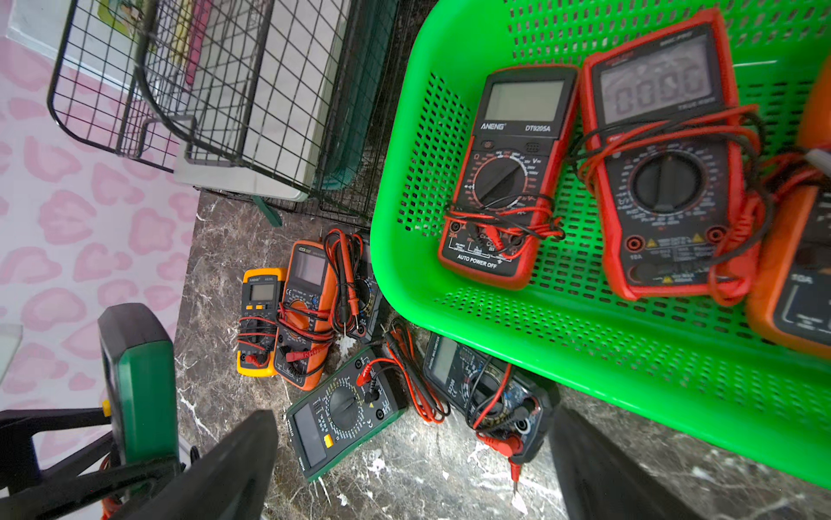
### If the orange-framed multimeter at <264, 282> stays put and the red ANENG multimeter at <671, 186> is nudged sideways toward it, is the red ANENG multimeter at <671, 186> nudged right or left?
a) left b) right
a) left

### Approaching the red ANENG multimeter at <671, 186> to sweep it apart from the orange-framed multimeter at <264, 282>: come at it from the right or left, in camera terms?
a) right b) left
b) left

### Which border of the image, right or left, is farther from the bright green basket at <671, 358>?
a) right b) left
b) left

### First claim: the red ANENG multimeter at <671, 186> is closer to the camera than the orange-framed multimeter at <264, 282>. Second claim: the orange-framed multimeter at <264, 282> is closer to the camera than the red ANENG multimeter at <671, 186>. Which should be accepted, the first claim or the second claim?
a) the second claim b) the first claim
b) the first claim

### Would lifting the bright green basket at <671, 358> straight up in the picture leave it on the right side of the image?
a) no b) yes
b) yes

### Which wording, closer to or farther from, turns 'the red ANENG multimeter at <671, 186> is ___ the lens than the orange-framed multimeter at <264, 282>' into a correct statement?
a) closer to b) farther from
a) closer to

